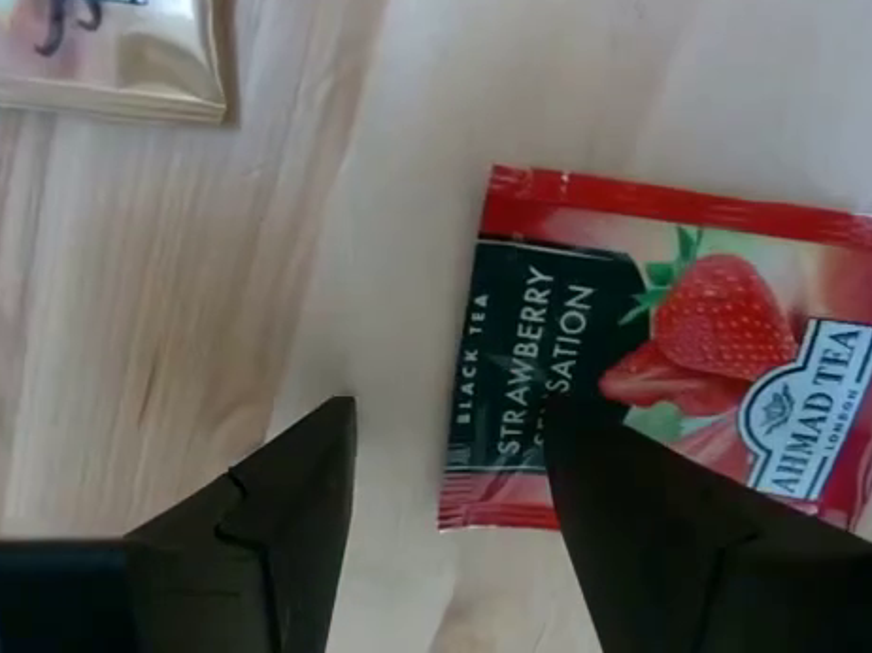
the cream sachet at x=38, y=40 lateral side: Left.
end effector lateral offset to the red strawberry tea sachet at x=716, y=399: Right by 0.04 meters.
